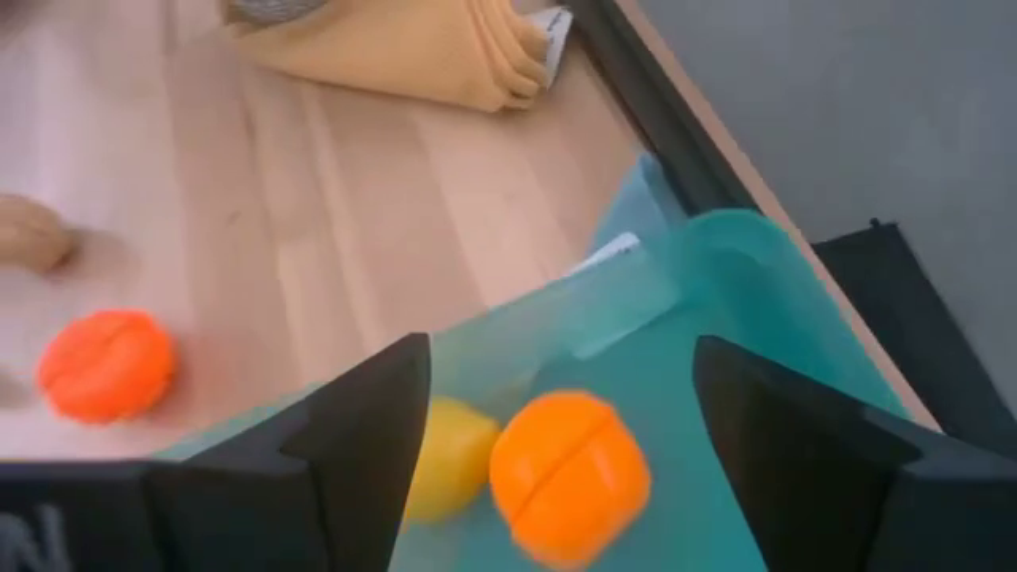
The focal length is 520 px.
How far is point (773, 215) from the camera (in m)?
0.22
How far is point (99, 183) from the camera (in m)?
0.31
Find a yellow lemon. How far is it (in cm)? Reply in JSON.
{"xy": [461, 429], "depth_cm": 18.1}
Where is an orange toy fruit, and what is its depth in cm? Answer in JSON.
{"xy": [569, 471], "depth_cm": 15.9}
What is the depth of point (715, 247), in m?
0.17
